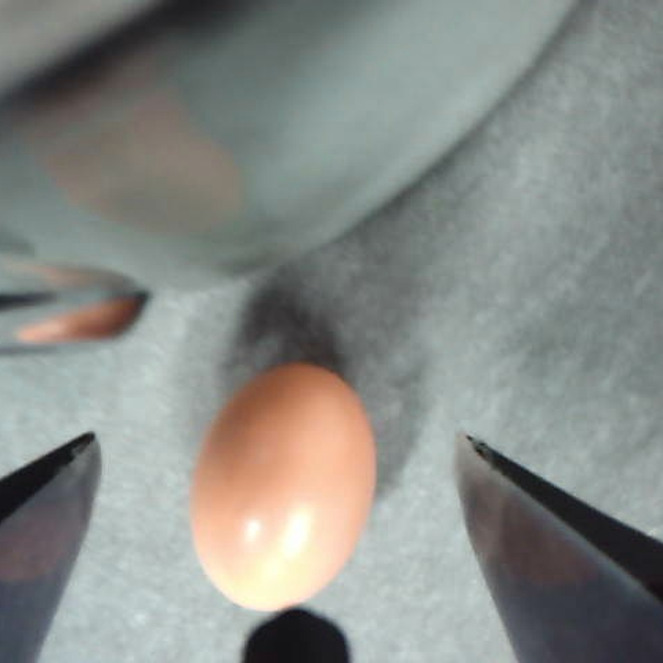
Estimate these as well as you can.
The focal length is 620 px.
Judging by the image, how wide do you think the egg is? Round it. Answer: about 4 cm
